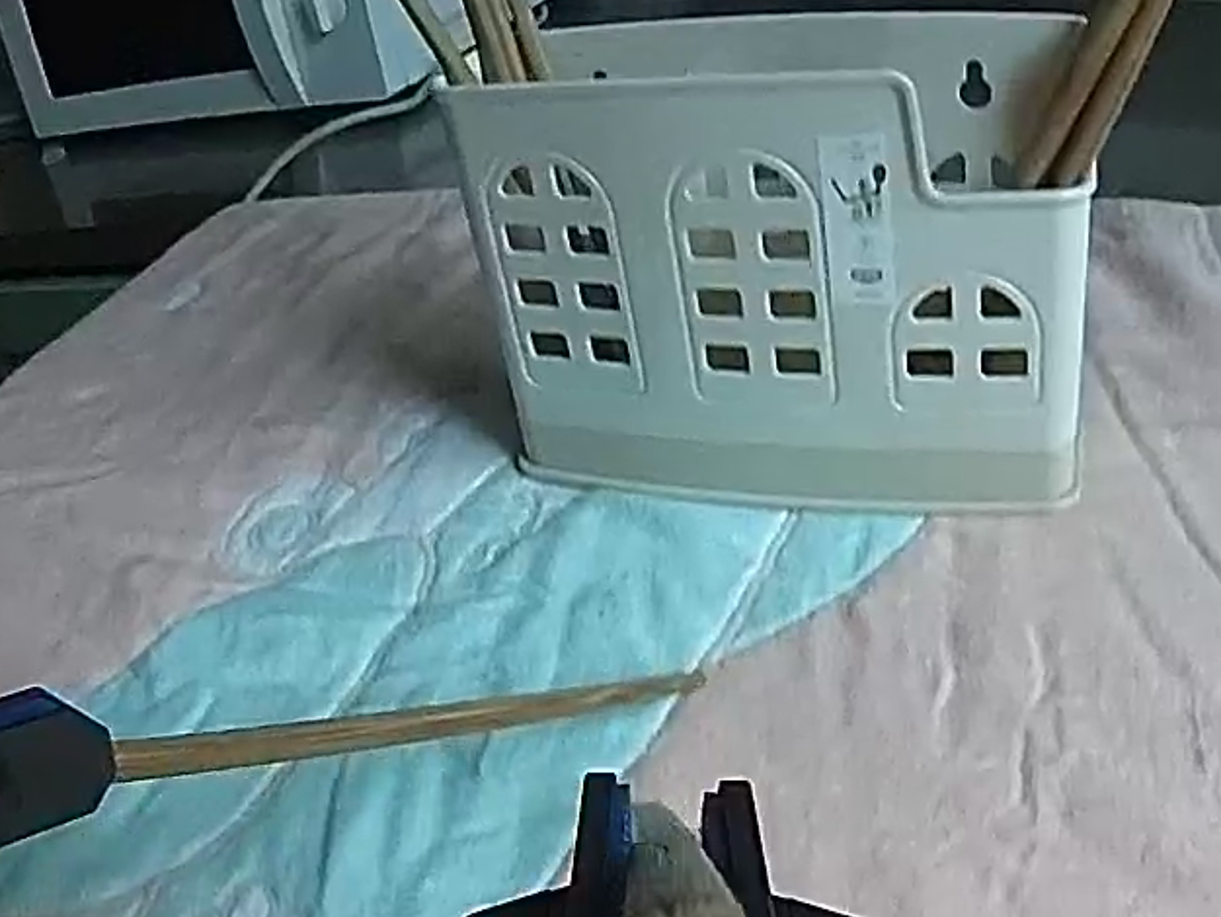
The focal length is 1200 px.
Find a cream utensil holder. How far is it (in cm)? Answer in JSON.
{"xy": [783, 281], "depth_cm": 34.5}
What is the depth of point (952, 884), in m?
0.267
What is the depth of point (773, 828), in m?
0.291
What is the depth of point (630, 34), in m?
0.374
